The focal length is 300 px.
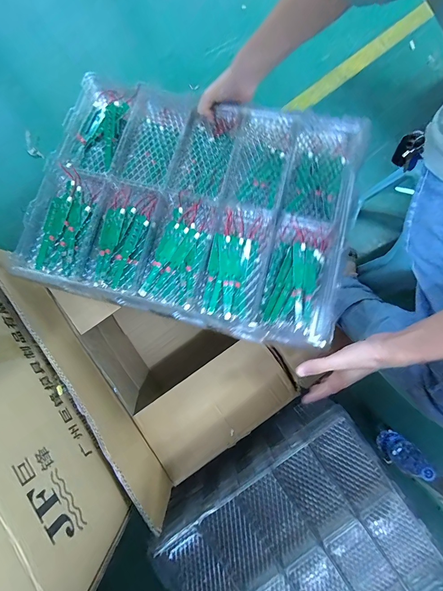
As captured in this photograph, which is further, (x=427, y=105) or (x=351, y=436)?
(x=427, y=105)

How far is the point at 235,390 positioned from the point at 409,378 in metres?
0.30

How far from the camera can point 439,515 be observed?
0.83m

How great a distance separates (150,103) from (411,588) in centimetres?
118.2

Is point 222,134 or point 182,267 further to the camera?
point 222,134

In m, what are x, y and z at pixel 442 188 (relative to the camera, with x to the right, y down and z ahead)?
(0.301, -0.146, 0.411)

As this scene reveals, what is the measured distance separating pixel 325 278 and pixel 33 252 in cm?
51.9

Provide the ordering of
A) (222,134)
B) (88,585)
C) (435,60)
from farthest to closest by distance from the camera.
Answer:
(435,60) > (222,134) > (88,585)

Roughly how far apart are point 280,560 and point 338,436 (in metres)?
0.31

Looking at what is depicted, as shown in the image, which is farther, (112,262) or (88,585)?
(112,262)

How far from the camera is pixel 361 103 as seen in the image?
103.9 cm

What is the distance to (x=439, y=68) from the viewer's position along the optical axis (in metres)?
1.01

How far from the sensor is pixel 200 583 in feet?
2.22

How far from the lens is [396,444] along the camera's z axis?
80.6 cm

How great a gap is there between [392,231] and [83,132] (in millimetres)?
877

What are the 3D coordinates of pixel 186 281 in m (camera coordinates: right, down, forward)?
(-0.061, -0.025, 0.517)

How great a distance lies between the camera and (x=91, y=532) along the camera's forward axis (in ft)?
1.19

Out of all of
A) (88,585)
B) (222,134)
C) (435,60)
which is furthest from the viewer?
(435,60)

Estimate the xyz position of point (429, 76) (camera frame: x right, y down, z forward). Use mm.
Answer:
(706, -746, 1022)

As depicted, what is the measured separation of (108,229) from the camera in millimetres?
530

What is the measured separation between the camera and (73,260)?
1.714ft

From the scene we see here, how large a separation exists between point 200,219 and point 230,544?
2.395 ft

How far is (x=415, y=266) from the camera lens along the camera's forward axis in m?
0.46
